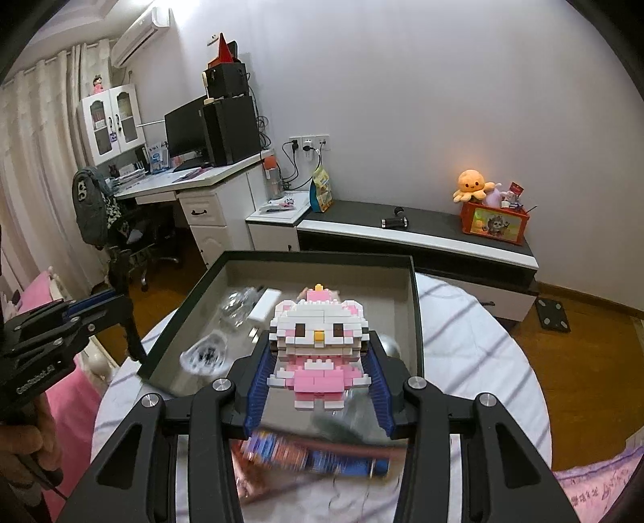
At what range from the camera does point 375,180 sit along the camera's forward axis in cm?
126.0

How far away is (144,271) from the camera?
5.400 feet

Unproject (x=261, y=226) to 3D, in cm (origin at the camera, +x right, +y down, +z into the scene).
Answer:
(-29.2, -26.2, 126.9)

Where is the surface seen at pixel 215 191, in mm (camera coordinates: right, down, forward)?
(-476, -398, 1051)

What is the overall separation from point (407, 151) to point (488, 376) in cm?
118.4

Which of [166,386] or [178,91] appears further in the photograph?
[178,91]

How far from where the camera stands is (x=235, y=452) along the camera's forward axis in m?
0.166

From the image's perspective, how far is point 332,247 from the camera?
1198 mm

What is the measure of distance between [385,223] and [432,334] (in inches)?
34.90

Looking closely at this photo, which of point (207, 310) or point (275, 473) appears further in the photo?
point (207, 310)

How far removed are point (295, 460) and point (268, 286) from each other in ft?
0.861

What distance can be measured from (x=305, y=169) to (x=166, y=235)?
3.893 ft

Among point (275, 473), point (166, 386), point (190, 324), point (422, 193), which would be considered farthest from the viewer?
point (422, 193)

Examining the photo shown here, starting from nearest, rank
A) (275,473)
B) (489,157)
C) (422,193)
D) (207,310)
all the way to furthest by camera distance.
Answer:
(275,473), (207,310), (489,157), (422,193)

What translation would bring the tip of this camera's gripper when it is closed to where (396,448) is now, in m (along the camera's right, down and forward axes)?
(0.057, 0.091, 0.015)

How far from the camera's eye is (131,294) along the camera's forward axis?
1587 mm

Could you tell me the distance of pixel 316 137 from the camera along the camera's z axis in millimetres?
1233

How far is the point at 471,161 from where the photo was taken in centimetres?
97.2

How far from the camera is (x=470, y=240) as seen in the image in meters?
0.962

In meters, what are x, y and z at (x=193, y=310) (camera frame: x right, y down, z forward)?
(-0.166, 0.046, 0.302)

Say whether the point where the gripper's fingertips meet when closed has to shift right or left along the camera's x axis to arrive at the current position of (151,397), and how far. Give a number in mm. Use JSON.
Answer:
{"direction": "left", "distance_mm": 56}

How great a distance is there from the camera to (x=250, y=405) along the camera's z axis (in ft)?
0.227

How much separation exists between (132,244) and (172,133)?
0.861 m

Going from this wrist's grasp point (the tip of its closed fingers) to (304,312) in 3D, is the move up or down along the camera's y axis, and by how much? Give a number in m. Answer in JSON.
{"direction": "up", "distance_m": 0.021}

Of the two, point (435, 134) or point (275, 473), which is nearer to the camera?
point (275, 473)

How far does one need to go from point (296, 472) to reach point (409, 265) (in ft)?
0.901

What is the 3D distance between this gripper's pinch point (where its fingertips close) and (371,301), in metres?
0.212
